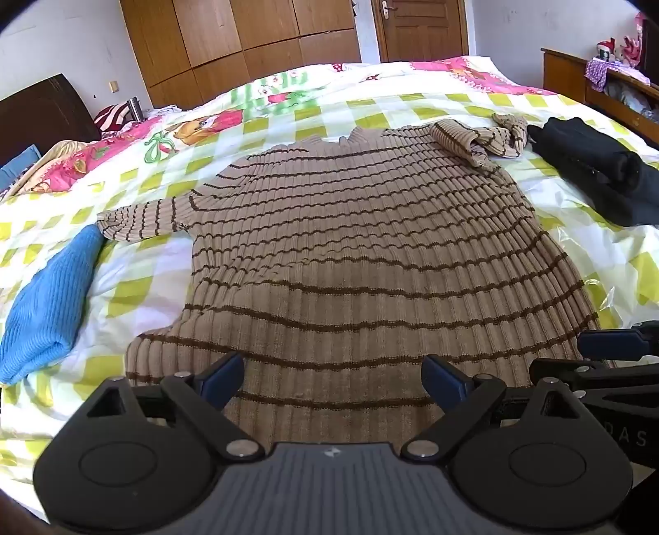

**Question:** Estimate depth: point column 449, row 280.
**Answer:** 223 mm.

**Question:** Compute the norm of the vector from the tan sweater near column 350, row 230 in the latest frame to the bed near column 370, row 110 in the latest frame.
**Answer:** 369 mm.

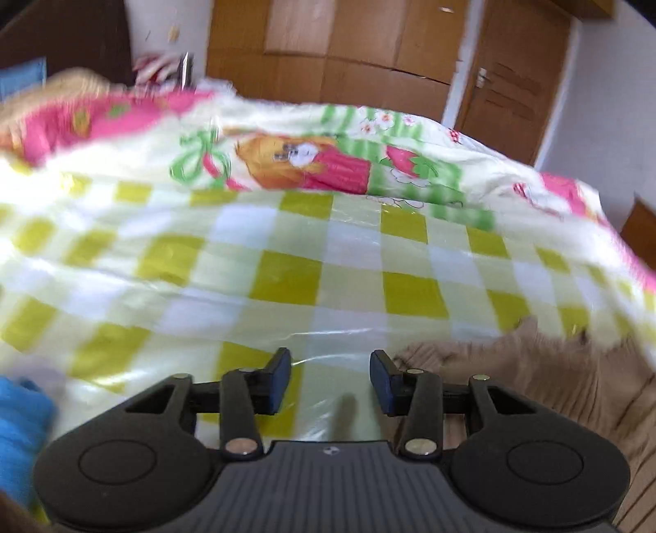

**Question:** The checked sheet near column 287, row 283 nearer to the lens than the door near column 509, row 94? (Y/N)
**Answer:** Y.

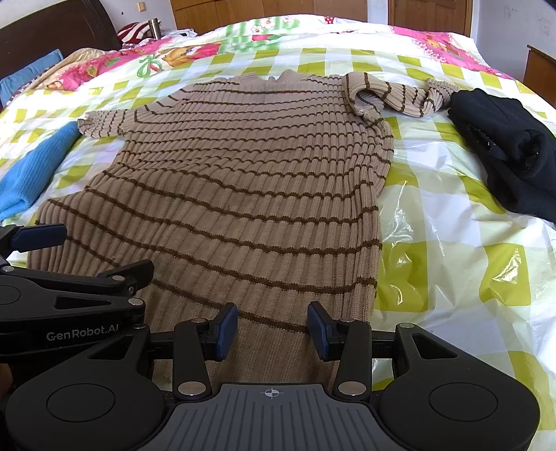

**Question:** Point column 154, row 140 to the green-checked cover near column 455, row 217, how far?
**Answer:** 385 mm.

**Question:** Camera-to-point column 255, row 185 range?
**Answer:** 252 mm.

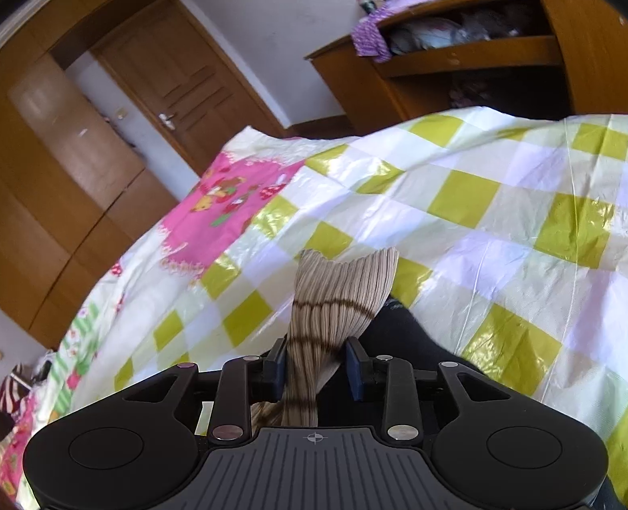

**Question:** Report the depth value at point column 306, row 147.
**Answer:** 662 mm.

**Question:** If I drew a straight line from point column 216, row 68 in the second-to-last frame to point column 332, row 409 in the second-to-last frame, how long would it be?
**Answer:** 670 mm.

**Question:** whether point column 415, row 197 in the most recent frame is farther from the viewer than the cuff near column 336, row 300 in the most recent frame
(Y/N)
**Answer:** Y.

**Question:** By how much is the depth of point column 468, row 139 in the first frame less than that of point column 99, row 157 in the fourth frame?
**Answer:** 1240 mm.

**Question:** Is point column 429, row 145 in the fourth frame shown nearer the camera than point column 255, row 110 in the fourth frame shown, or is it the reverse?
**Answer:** Point column 429, row 145 in the fourth frame shown.

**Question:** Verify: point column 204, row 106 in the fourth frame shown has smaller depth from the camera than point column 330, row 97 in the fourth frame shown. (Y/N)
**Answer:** N.

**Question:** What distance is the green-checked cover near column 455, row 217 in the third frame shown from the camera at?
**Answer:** 202 mm.

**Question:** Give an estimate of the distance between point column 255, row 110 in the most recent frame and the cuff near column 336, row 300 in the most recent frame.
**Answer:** 2764 mm.

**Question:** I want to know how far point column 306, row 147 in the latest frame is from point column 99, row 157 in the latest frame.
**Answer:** 1712 mm.

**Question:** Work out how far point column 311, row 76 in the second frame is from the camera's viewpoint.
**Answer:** 1618 mm.

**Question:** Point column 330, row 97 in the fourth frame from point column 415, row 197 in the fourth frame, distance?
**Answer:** 1940 mm.

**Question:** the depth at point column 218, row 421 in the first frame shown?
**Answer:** 68 mm.

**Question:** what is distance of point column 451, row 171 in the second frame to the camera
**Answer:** 567 mm.

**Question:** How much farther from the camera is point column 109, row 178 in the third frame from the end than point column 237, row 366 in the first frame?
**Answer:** 187 mm.

